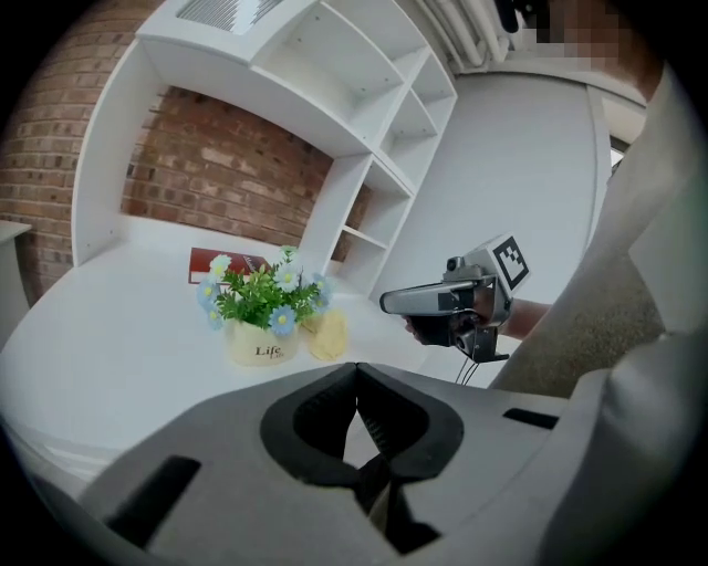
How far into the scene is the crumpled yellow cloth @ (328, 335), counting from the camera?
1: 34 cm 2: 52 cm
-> 1
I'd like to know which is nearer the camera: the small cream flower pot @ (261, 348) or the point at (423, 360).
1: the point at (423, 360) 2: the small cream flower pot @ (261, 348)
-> 2
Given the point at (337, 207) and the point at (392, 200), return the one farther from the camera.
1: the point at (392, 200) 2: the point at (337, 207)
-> 1
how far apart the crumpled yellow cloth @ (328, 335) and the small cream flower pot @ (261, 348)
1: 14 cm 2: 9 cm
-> 1
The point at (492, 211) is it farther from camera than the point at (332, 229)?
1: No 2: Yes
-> 2
